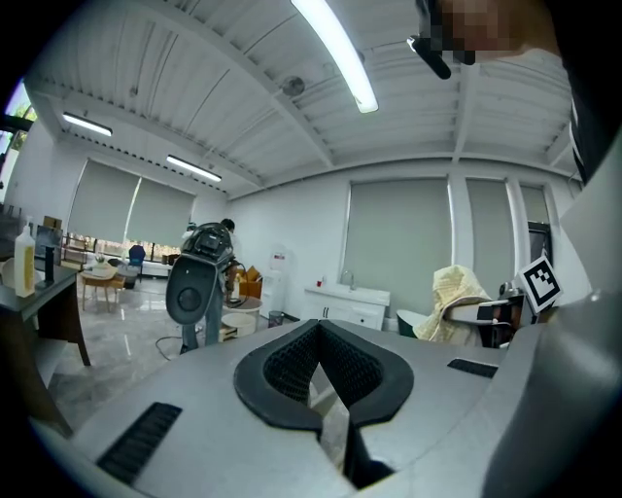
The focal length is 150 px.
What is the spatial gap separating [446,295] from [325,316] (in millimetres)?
1608

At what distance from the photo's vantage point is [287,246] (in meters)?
2.742

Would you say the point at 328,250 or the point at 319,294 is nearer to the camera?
the point at 319,294

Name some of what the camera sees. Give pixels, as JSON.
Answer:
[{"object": "clothing", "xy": [458, 292]}]

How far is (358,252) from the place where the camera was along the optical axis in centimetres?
215.1

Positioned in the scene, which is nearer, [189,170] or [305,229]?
[305,229]

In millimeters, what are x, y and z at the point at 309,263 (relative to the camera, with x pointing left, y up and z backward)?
(62, -245, -2439)

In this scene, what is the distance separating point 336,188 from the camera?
7.947 feet

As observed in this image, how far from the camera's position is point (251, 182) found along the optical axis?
3066 mm

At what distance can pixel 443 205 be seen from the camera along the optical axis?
5.314 ft

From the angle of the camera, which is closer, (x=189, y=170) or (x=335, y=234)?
(x=335, y=234)

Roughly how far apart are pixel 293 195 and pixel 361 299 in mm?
2349

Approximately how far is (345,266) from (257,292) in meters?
1.738

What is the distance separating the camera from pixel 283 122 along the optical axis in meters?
1.643

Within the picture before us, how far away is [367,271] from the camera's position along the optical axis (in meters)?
2.032

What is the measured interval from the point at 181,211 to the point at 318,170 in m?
4.055

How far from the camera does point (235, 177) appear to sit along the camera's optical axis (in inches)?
129.14

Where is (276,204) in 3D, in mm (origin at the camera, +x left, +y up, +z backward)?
(810, 967, -3105)
